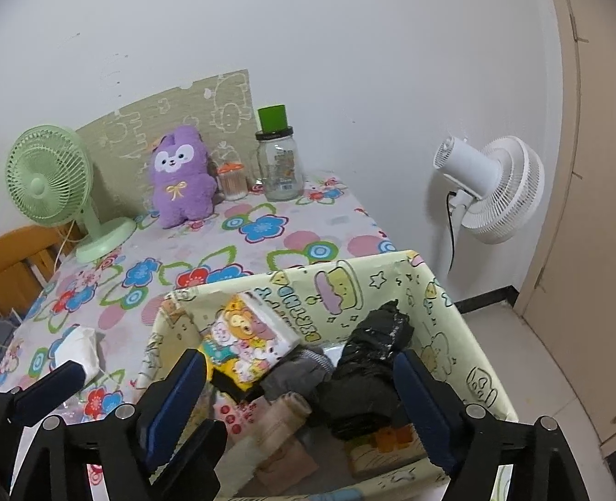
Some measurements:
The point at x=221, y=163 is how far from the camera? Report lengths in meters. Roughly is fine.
About 0.63 meters from the camera.
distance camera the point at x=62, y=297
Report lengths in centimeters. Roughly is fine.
Maybe 38 centimeters.
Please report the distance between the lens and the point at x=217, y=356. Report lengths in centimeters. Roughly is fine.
It's 18 centimeters away.
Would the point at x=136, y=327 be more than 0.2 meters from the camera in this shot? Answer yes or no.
yes
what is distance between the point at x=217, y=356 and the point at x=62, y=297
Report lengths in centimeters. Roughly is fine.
Looks like 45 centimeters.
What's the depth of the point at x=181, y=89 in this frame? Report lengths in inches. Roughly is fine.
Roughly 20 inches.
